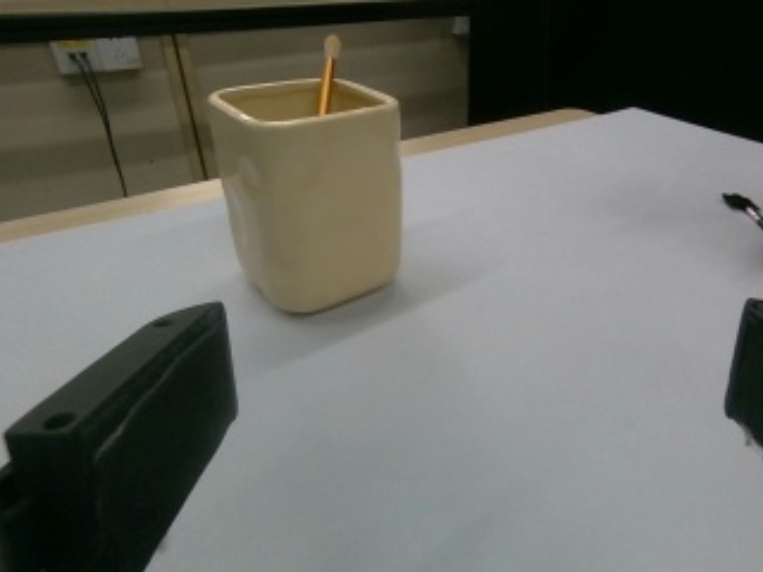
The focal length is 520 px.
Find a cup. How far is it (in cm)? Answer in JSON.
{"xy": [308, 163], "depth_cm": 24.3}
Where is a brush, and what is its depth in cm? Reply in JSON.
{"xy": [737, 201], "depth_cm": 43.1}
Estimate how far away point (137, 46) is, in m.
1.229
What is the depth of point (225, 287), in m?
0.318
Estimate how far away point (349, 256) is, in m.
0.283
